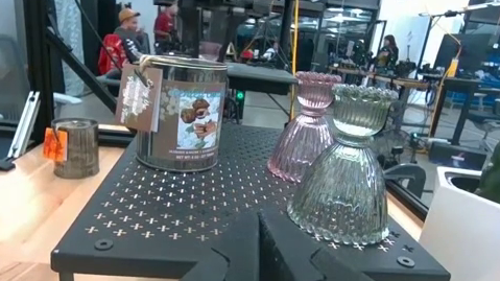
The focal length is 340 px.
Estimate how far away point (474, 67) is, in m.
3.570
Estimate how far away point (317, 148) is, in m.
0.298
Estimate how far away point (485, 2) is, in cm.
399.3
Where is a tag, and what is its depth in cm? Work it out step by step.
Position in the image: (54, 150)
Edges: (55, 135), (55, 161)
Size in pixels = 161 - 135 = 26 px
Physical size ≈ 4.4 cm
Depth = focal length * physical size / size in pixels = 340 * 4.4 / 26 = 57.5 cm
